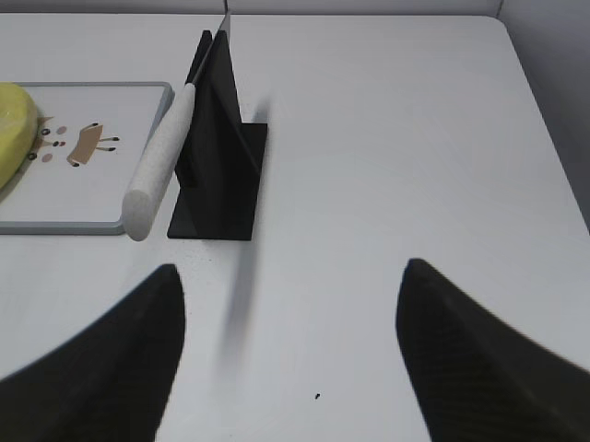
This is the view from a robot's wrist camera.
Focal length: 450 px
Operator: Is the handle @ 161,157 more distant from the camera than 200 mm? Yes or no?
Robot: Yes
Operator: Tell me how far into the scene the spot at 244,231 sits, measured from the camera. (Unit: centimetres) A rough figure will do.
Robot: 42 cm
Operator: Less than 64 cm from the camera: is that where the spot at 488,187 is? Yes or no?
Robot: Yes
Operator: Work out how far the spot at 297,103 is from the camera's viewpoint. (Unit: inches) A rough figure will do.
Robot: 21 in
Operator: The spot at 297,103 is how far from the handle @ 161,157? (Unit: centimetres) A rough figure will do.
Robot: 28 cm
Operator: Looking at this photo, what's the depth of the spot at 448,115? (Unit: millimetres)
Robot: 508 mm
